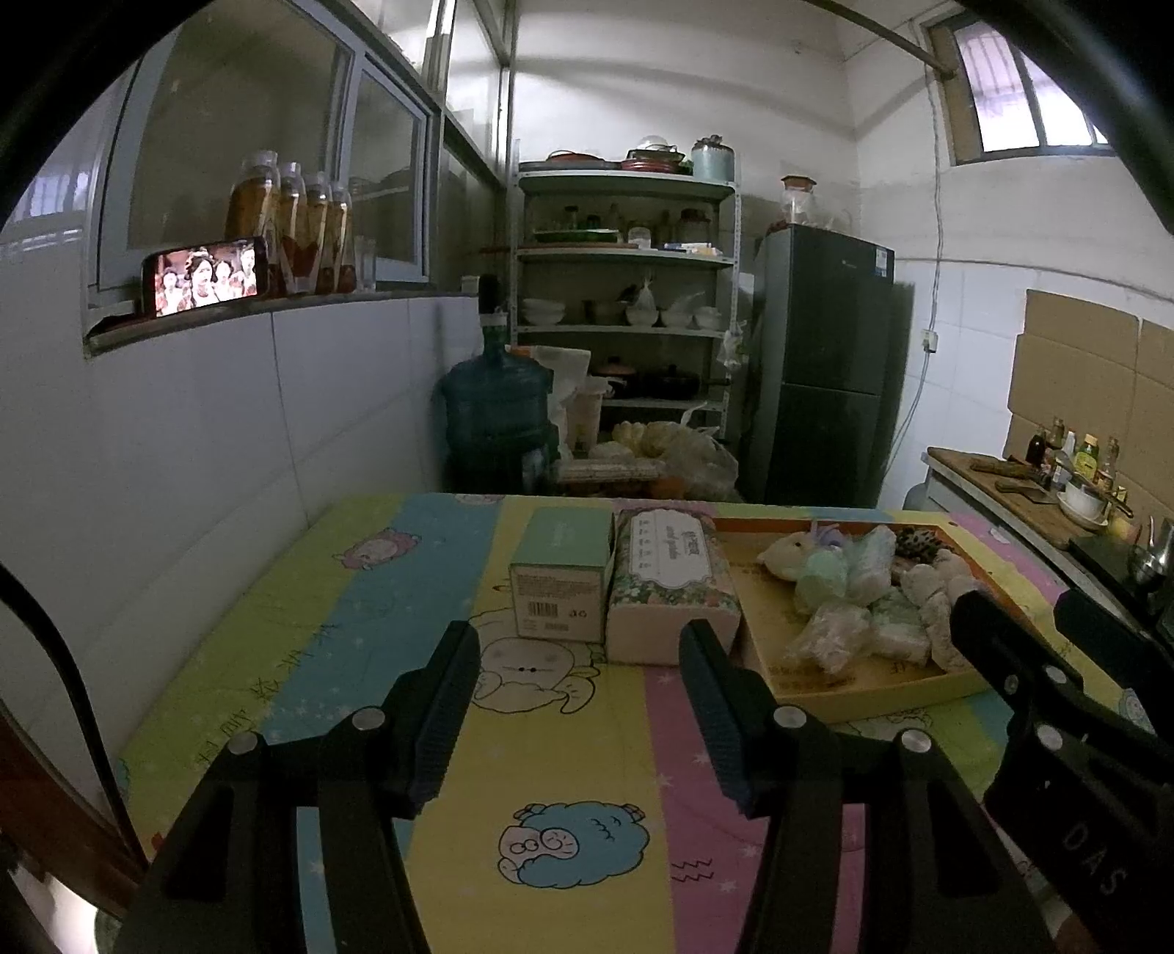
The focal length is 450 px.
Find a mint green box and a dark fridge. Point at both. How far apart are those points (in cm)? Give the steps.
Mint green box: pixel (560, 568), depth ≈ 29.2 cm
Dark fridge: pixel (829, 332), depth ≈ 164.3 cm
Gap across the image ≈ 136.4 cm
Depth gap = 164.3 − 29.2 = 135.1 cm
Total distance = √(gap across the image² + depth gap²) = √(136.4² + 135.1²) = 192.0 cm
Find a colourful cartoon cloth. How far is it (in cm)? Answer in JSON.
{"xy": [580, 823], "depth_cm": 19.2}
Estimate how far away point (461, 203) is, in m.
1.332
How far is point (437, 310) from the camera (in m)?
0.960
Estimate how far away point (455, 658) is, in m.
0.097
